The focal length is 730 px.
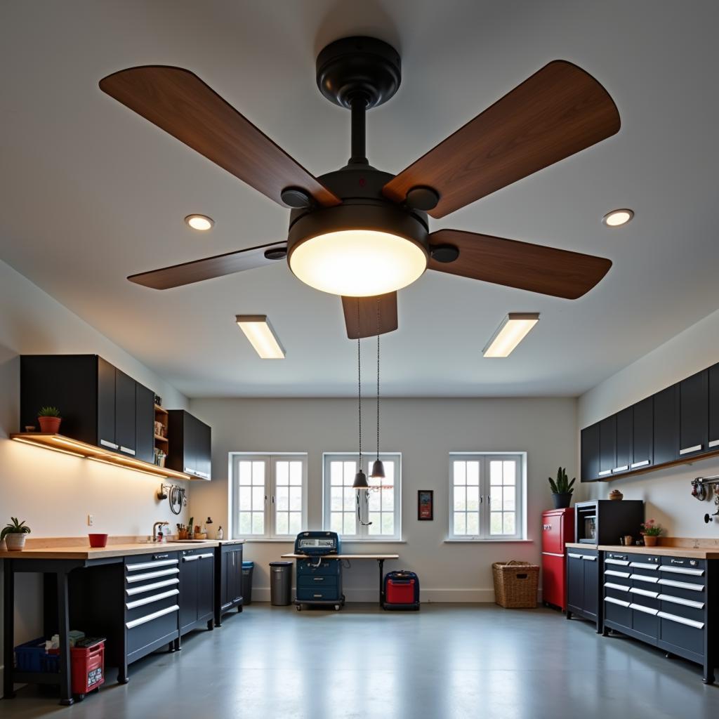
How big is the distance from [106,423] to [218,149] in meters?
3.98

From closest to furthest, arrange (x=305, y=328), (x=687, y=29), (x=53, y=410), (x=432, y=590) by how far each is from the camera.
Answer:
(x=687, y=29), (x=53, y=410), (x=305, y=328), (x=432, y=590)

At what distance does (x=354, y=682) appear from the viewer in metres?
5.04

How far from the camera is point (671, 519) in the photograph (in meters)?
6.84

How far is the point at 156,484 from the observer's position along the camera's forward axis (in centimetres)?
841

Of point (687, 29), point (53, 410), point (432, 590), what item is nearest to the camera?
point (687, 29)

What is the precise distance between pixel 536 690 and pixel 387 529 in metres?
5.25

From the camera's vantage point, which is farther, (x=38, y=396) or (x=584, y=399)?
(x=584, y=399)

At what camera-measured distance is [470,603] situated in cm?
955

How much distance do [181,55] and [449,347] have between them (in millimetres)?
4884

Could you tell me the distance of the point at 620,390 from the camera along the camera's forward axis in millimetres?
8312

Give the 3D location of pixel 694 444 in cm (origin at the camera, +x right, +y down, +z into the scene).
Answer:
(262, 66, 569)

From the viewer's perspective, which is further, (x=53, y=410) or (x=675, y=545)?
(x=675, y=545)

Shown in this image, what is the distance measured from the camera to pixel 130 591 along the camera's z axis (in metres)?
5.12

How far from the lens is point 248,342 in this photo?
708cm

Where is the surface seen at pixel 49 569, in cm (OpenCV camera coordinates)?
(-196, 133, 459)

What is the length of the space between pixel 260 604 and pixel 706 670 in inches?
231

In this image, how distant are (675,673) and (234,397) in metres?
6.62

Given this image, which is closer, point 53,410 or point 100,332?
point 53,410

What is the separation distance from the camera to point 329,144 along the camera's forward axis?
11.2 feet

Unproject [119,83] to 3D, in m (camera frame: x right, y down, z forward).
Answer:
(-0.59, -0.68, 1.79)

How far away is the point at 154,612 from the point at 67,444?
1493 mm

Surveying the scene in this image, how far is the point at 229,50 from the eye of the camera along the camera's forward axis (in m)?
2.72
